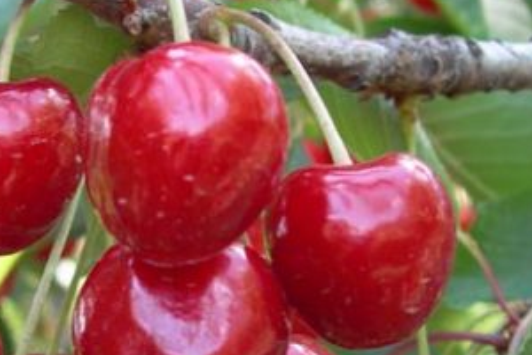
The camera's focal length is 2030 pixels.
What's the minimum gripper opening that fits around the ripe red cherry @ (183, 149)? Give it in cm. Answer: That'd be about 2.4 centimeters.
